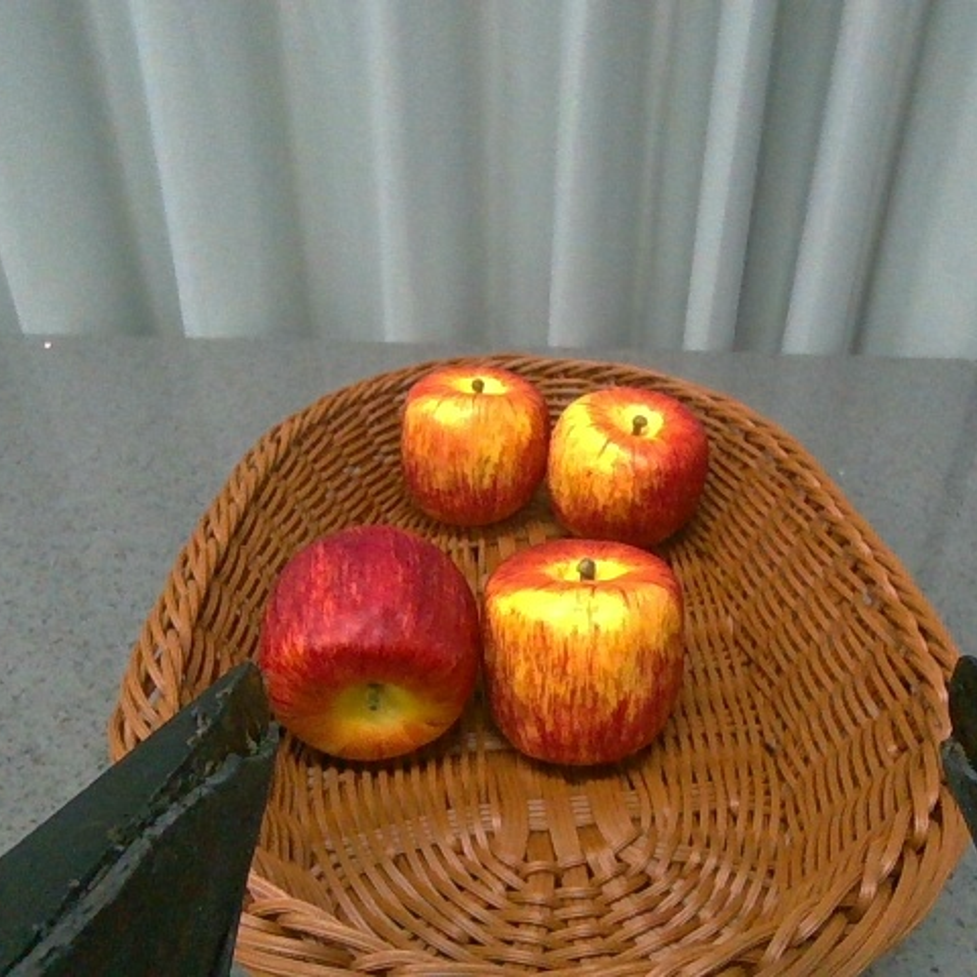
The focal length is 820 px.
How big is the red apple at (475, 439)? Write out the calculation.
Actual size ≈ 7.7 cm
Opposite edges: (475, 365), (475, 524)
Apparent size = 524 - 365 = 159 px
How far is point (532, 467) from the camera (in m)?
0.37
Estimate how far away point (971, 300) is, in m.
0.63
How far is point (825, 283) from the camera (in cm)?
63.4
